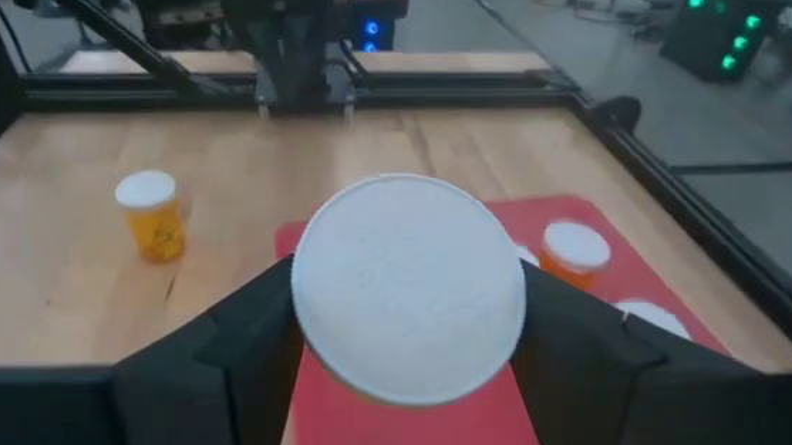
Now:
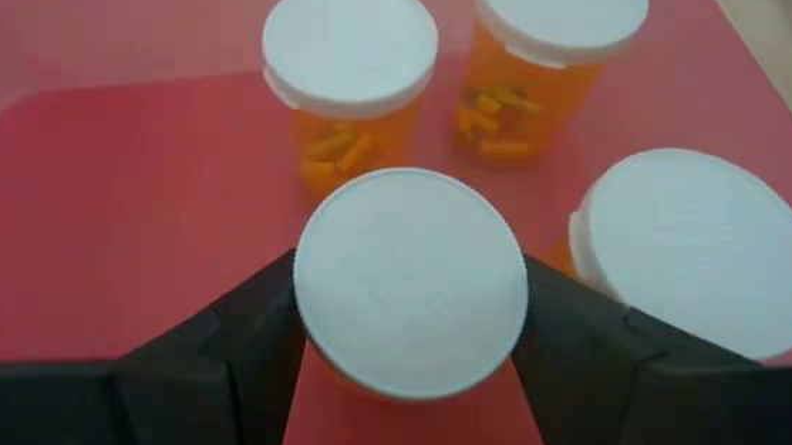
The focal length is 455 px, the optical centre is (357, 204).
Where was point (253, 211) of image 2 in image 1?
hidden
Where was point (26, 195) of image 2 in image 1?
hidden
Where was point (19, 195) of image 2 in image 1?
hidden
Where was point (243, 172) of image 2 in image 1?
hidden
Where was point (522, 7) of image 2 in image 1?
[572, 251]
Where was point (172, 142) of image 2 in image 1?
hidden
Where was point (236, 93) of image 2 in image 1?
hidden
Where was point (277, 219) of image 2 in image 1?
hidden
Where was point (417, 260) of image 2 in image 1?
moved
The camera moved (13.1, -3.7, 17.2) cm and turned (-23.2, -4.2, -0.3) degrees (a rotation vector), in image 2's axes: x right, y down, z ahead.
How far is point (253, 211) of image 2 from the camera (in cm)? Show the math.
Same point in image 1: hidden, so can't triangulate
Depth by eye: about 17.2 cm
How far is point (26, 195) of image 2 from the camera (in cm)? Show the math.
Same point in image 1: hidden, so can't triangulate
Depth by eye: about 17.5 cm
